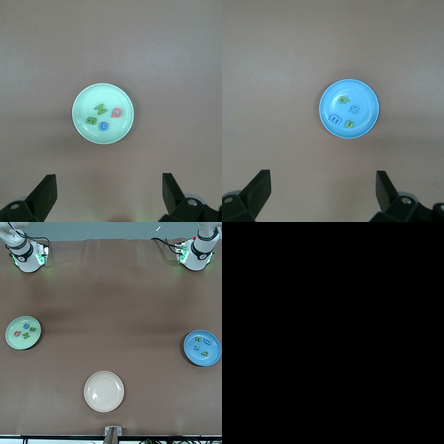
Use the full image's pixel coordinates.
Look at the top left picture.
### How far ahead of the fingertips, along the approach axis, is the mint plate @ (106, 95)? Roughly is fine.
435 millimeters

### As viewed from the wrist camera, by how much is the mint plate @ (106, 95) above or below the gripper's line? Roughly is fine.
up: 63 millimeters

### In which direction and by how much should the end effector translate sideways to align with the mint plate @ (106, 95)? Roughly is fine.
left: 33 millimeters

